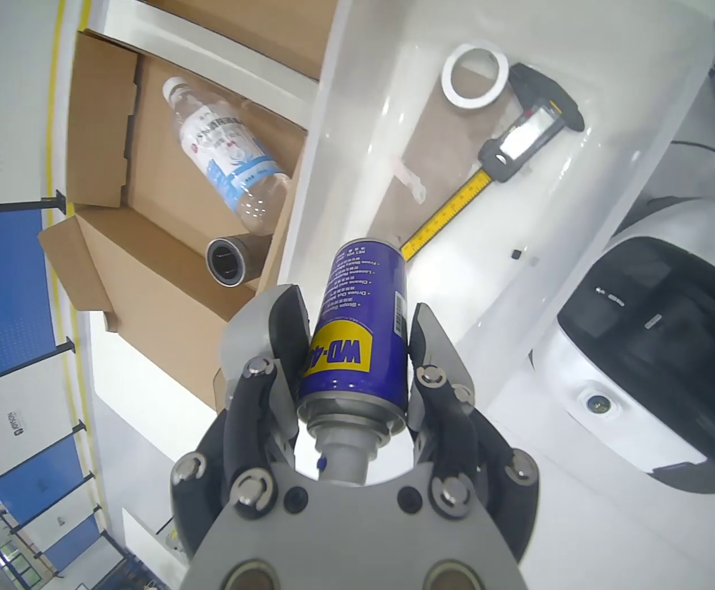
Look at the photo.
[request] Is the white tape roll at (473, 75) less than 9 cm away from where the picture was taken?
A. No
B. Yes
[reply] A
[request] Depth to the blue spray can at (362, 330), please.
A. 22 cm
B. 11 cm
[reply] B
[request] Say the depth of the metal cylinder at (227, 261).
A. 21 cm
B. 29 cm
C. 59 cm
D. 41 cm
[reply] B
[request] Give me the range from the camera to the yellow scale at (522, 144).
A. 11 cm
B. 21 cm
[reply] B
